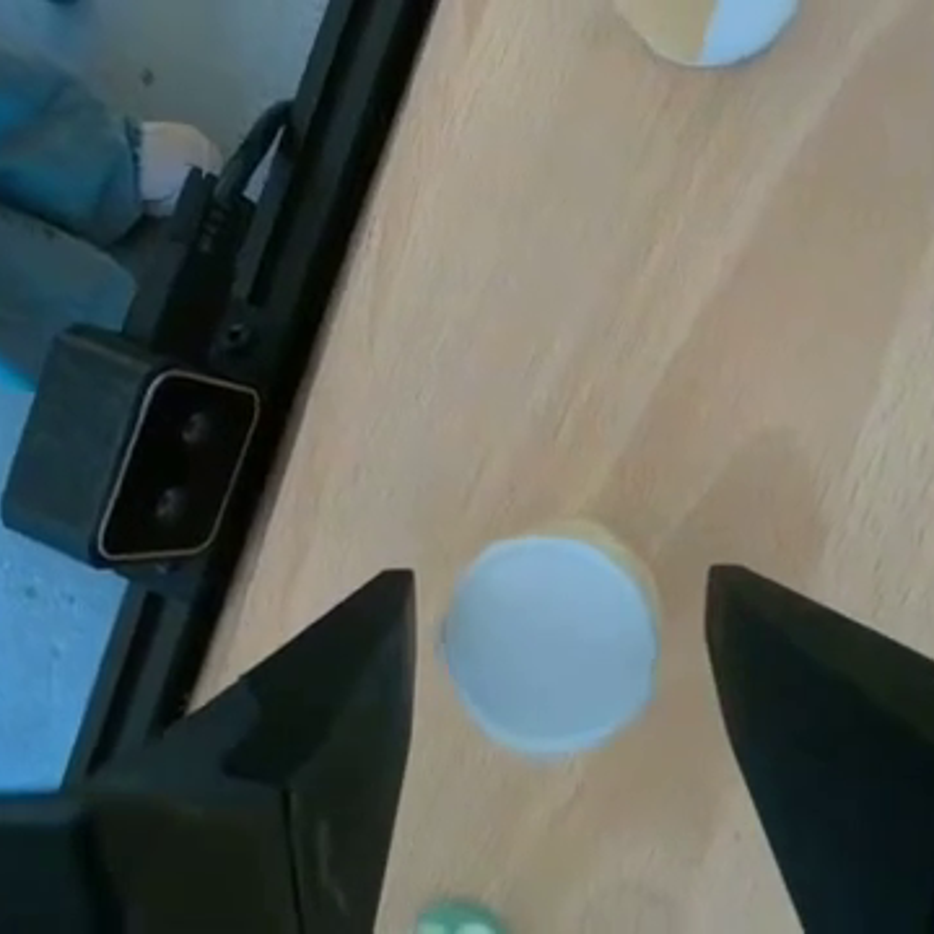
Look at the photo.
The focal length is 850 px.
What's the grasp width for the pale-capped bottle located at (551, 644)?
It's about 2.6 centimeters across.

